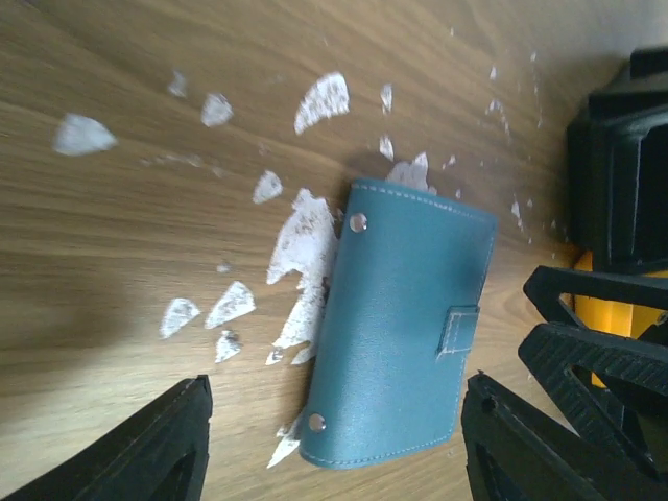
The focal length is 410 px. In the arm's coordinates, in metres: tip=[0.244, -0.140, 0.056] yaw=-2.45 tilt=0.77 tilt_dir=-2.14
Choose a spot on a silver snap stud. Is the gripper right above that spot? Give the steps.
Silver snap stud: at (358, 219)
Going straight down, the gripper lands at: (231, 338)
Offset right in the picture ≈ 0.044 m
Offset up in the picture ≈ 0.035 m
Picture right, in the arm's axes = (cos(yaw), sin(yaw)) = (cos(-2.45), sin(-2.45)) = (-0.770, -0.638)
Picture up, in the arm's axes = (-sin(yaw), cos(yaw)) = (0.638, -0.770)
Move = offset right × picture right + offset up × picture up = 0.044 × (-0.770, -0.638) + 0.035 × (0.638, -0.770) = (-0.012, -0.055) m
Target = tip + move = (0.244, -0.140) + (-0.012, -0.055) = (0.232, -0.195) m
Length of the move = √((-0.012)² + (-0.055)²) = 0.056 m
Lined up (within 0.02 m)? 0.056 ≥ 0.02, so no
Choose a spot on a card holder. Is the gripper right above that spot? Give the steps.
Card holder: at (398, 328)
Going straight down, the gripper lands at: (231, 338)
Offset right in the picture ≈ 0.057 m
Offset up in the picture ≈ -0.007 m, ignoring height (the point only appears above the landing spot because of the viewpoint)
Picture right, in the arm's axes = (cos(yaw), sin(yaw)) = (cos(-2.45), sin(-2.45)) = (-0.770, -0.638)
Picture up, in the arm's axes = (-sin(yaw), cos(yaw)) = (0.638, -0.770)
Move = offset right × picture right + offset up × picture up = 0.057 × (-0.770, -0.638) + (-0.007) × (0.638, -0.770) = (-0.048, -0.031) m
Target = tip + move = (0.244, -0.140) + (-0.048, -0.031) = (0.196, -0.171) m
Length of the move = √((-0.048)² + (-0.031)²) = 0.057 m
Lined up (within 0.02 m)? 0.057 ≥ 0.02, so no
